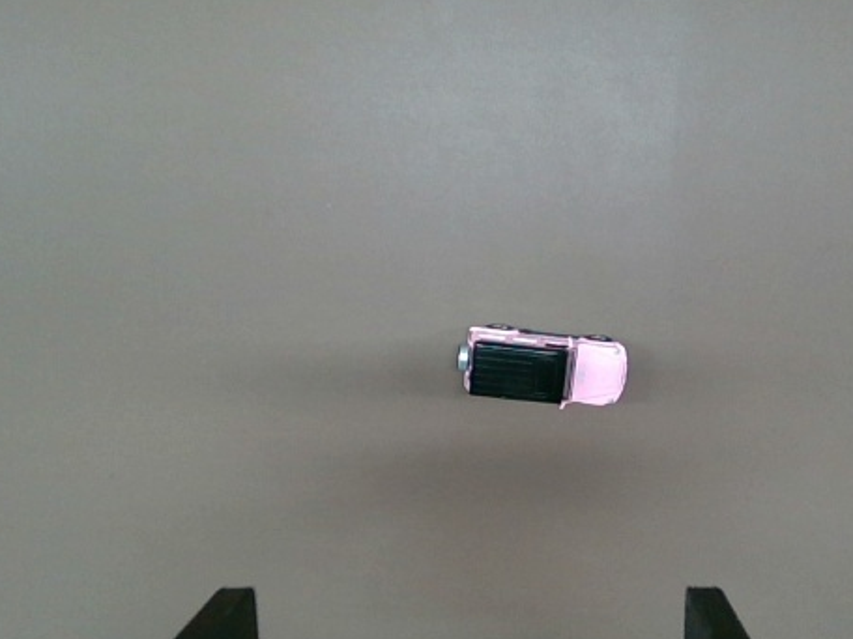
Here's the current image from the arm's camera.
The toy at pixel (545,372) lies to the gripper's right.
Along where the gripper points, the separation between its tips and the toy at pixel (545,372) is 38 centimetres.
